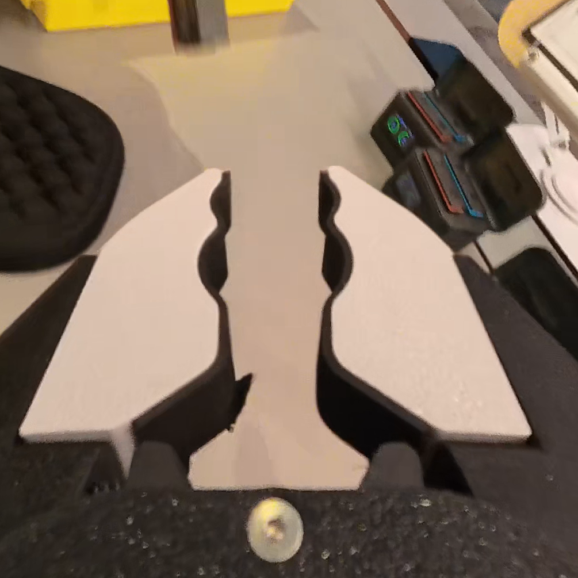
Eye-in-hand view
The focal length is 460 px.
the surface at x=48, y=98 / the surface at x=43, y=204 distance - 3.1 inches
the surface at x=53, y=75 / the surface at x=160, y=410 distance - 12.2 inches
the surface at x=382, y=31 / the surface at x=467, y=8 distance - 114.4 inches
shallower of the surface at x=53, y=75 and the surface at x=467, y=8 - the surface at x=53, y=75
